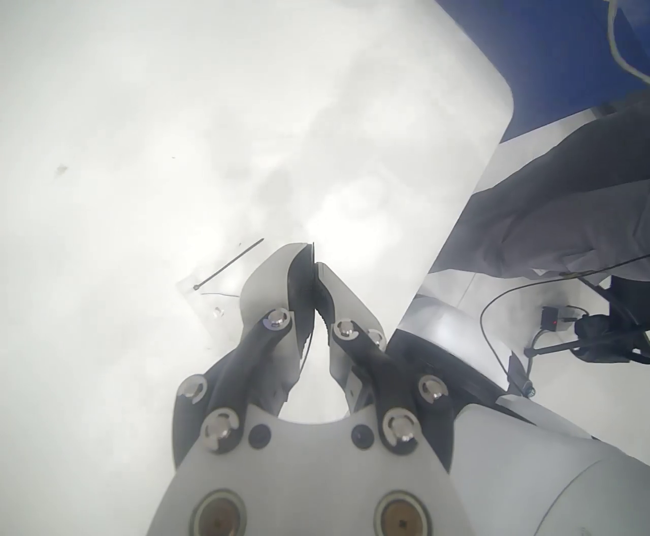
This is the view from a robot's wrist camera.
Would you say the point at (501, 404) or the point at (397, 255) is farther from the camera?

The point at (501, 404)

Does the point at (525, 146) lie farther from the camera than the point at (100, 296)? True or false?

True

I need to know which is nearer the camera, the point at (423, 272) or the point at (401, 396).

The point at (401, 396)

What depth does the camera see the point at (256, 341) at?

8.3 cm

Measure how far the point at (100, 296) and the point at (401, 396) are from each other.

29.7 cm

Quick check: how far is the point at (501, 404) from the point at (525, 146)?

144.4 cm

